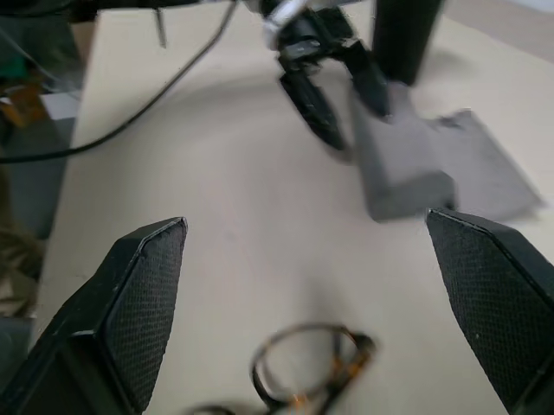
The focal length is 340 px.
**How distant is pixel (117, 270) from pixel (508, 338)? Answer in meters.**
0.077

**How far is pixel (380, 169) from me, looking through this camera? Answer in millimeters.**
253

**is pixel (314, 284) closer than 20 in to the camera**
Yes

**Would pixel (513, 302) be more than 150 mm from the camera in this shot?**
No

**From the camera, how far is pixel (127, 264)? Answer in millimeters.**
66

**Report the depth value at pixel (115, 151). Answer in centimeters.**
31.2

